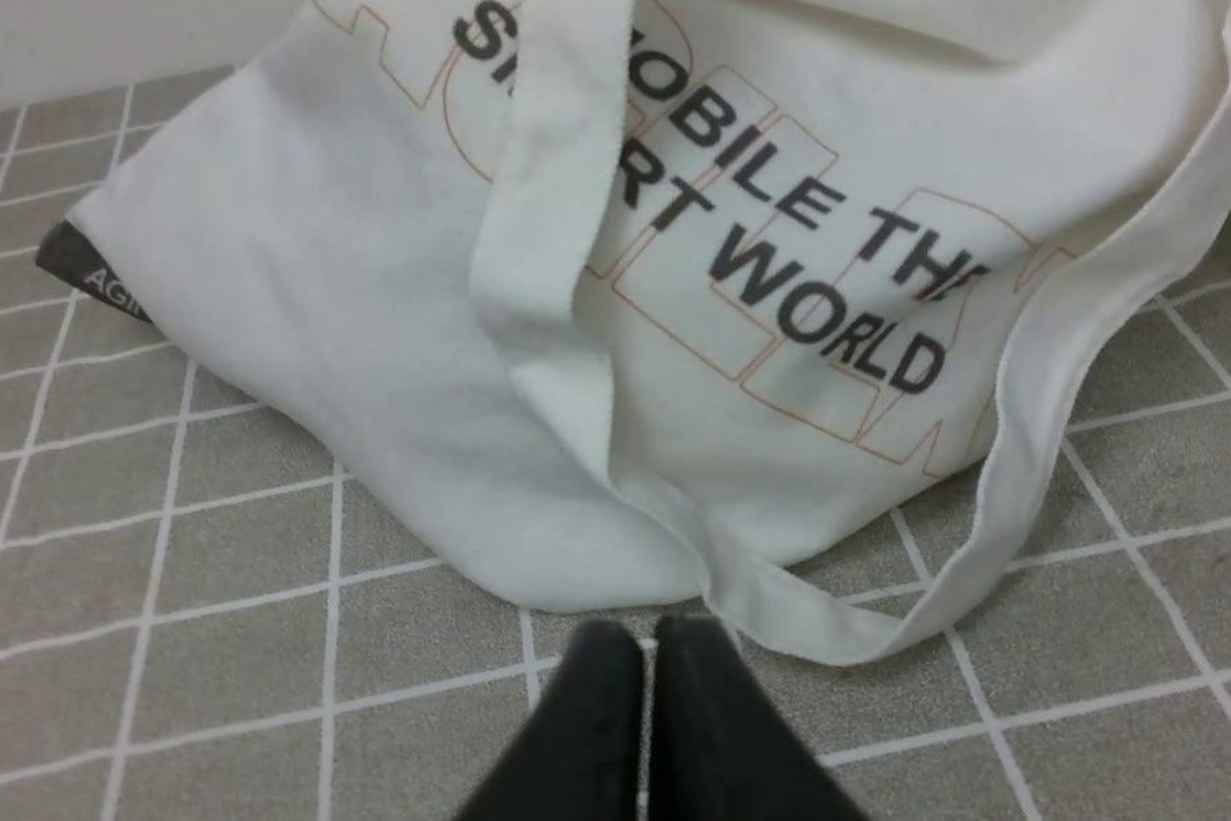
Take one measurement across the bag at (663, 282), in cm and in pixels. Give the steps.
Actual span ~ 26.5 cm
Endpoints: (123, 282), (1170, 282)
Apparent span = 1170 - 123 = 1047 px
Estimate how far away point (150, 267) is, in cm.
33.1
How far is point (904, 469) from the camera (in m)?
0.28
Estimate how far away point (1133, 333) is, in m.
0.34
